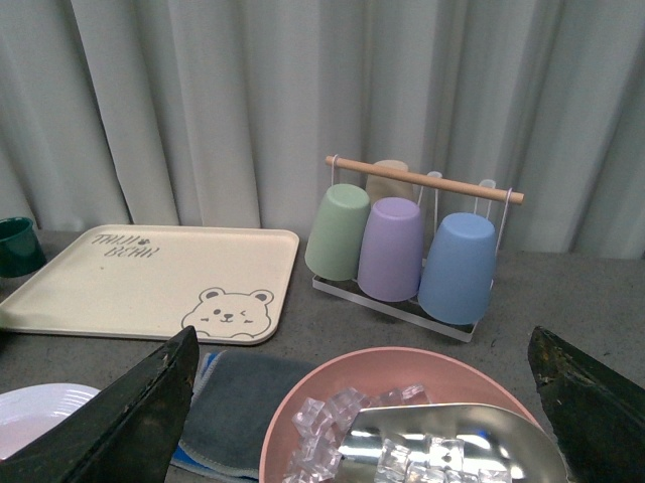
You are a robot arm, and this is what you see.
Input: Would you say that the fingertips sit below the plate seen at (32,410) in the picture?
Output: No.
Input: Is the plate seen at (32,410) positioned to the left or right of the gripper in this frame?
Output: Left.
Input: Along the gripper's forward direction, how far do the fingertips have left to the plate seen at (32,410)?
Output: 0.176 metres.
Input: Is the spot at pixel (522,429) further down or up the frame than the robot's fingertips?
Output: Down.
